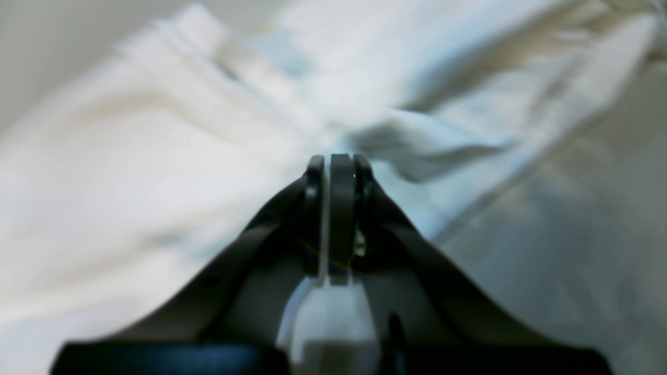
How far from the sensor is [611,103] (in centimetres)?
15.0

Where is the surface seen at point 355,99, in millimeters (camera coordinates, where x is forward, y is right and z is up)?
(158, 9, 51)

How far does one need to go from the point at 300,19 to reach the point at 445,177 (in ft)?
0.435

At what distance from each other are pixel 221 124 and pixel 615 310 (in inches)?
8.65

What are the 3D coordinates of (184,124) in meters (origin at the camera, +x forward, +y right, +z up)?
(0.163, -0.089, 0.038)

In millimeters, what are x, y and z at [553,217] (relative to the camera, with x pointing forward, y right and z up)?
(143, 109, -14)

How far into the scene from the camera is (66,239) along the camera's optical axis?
0.485 ft

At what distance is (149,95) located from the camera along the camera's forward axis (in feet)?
0.548

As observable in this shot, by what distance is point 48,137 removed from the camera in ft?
0.549

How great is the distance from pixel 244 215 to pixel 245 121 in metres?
0.053

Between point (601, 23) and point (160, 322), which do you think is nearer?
point (160, 322)

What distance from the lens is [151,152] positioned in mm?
160

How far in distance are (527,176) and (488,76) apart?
5.8 centimetres

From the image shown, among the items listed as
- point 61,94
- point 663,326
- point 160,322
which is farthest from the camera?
point 61,94

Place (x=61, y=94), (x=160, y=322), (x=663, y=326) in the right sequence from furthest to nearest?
1. (x=61, y=94)
2. (x=663, y=326)
3. (x=160, y=322)

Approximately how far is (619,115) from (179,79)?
0.816 ft

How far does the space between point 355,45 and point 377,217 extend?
128 millimetres

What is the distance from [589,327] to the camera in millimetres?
129

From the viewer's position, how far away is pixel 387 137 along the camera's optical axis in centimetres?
14.6

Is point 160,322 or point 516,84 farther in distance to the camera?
point 516,84

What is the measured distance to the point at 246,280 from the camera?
6.3cm

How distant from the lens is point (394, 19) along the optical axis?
0.174 metres

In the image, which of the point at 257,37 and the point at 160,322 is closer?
the point at 160,322
